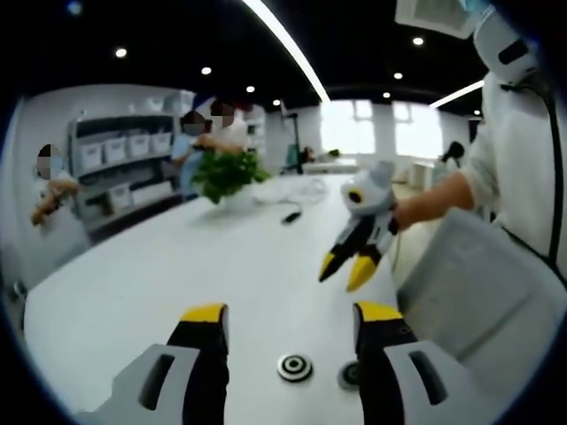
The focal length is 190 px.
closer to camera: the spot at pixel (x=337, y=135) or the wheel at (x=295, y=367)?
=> The wheel at (x=295, y=367) is nearer the lens.
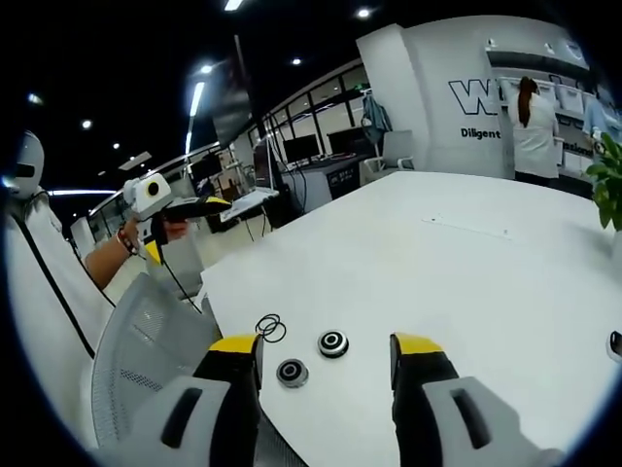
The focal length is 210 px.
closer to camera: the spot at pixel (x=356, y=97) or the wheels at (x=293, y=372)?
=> The wheels at (x=293, y=372) is nearer the lens.
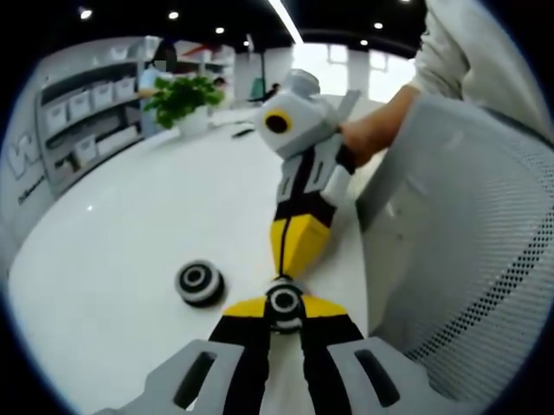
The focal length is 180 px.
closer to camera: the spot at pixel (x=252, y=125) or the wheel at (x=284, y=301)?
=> The wheel at (x=284, y=301) is nearer the lens.
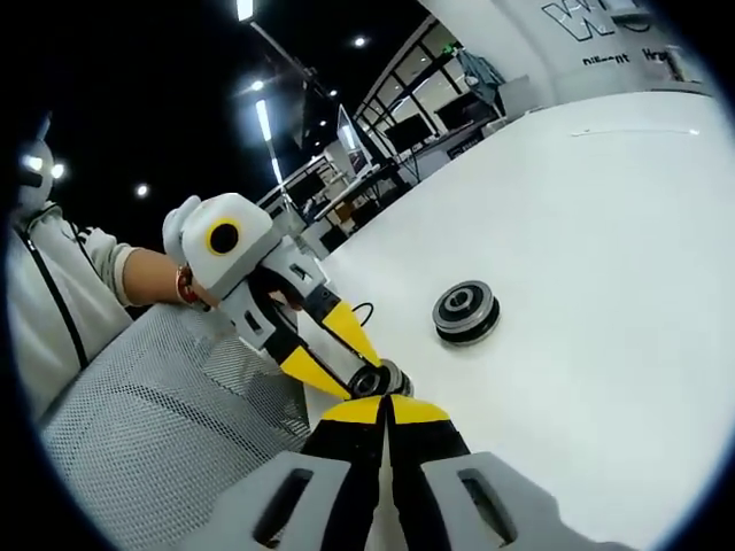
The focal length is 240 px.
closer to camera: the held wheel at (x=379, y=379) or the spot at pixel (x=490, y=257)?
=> The held wheel at (x=379, y=379) is nearer the lens.
